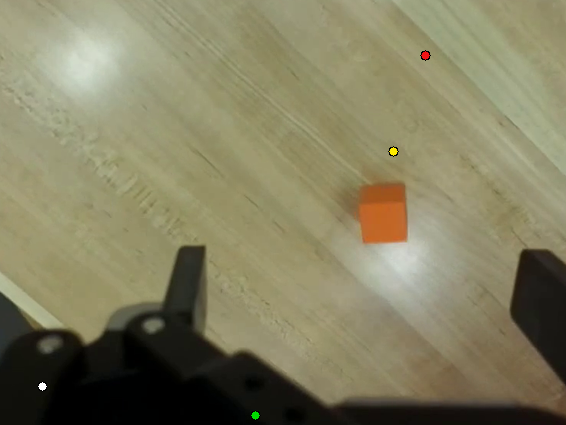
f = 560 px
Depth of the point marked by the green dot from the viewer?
8.2cm
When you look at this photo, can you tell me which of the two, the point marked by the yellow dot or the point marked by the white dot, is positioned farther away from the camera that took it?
The point marked by the yellow dot
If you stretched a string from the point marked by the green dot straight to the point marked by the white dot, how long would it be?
3.8cm
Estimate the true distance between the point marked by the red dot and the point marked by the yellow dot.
5.7cm
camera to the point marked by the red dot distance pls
30.7cm
